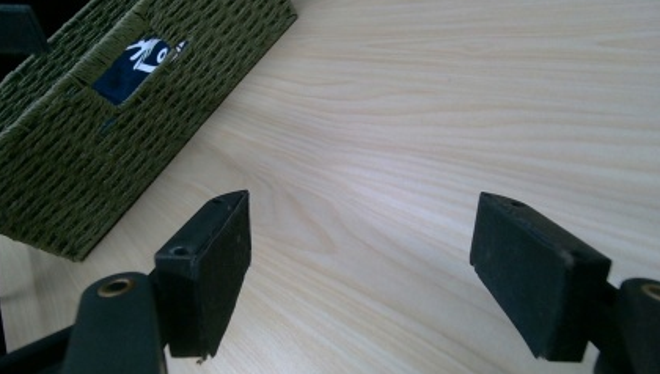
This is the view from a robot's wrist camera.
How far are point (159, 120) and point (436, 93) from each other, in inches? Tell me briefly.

The segment joining point (159, 120) and point (436, 93) has a length of 10.8 in.

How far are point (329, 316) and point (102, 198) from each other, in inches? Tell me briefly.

The segment joining point (329, 316) and point (102, 198) has a length of 10.8 in.

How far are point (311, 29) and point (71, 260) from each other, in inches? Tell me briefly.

The segment joining point (311, 29) and point (71, 260) has a length of 14.0 in.

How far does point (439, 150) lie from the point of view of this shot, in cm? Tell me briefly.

In camera coordinates, point (439, 150) has a depth of 22.3 cm.

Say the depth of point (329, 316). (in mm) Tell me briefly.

Seen from the camera, point (329, 316) lies at a depth of 195 mm.

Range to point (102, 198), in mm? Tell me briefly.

The estimated depth of point (102, 198) from the camera is 338 mm.

